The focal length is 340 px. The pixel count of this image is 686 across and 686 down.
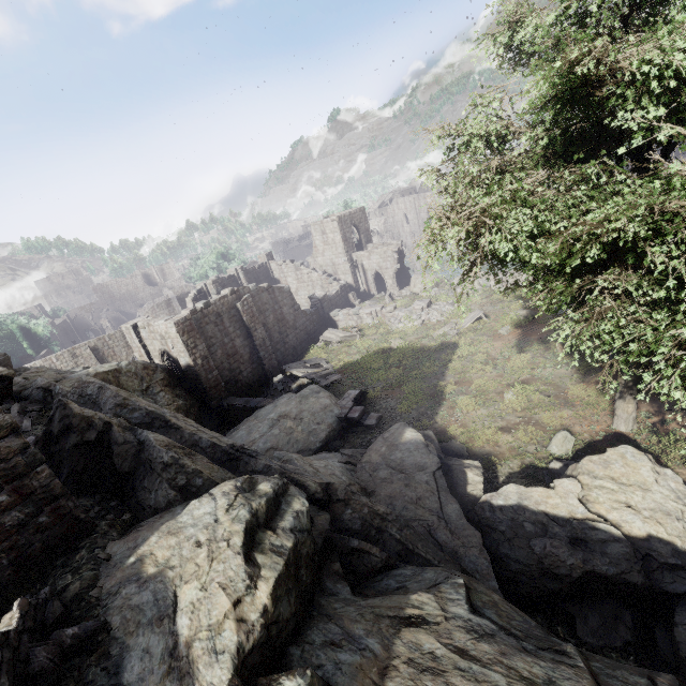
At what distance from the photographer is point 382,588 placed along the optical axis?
5.83m

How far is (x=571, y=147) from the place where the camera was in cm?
803

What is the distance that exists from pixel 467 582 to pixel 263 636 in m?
3.24

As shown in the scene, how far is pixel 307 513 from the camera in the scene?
5.91 metres

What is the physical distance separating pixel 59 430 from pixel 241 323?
1740 cm

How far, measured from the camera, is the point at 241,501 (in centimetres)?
577

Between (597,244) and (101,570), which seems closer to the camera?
(101,570)

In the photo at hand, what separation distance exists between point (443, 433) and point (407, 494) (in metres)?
5.20

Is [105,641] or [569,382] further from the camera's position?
[569,382]

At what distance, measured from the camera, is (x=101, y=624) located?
4.29m

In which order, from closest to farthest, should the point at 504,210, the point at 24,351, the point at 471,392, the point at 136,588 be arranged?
the point at 136,588
the point at 504,210
the point at 471,392
the point at 24,351

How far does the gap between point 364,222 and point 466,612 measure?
42.2 m

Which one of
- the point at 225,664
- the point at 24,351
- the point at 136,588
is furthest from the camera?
the point at 24,351

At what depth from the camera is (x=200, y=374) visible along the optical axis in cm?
2147

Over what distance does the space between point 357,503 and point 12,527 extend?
5913 millimetres

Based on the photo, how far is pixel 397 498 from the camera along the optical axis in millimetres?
10031

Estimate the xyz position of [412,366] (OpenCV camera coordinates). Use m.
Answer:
(4.25, 1.42, 21.06)

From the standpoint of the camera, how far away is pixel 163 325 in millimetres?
20484

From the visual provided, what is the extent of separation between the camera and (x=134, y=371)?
58.7 feet

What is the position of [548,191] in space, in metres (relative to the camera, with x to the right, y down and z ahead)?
(4.48, -3.31, 7.49)

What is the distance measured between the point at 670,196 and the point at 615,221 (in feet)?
2.60

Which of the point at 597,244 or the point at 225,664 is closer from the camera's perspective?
the point at 225,664

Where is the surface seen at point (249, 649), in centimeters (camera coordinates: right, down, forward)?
(-105, 341, 382)
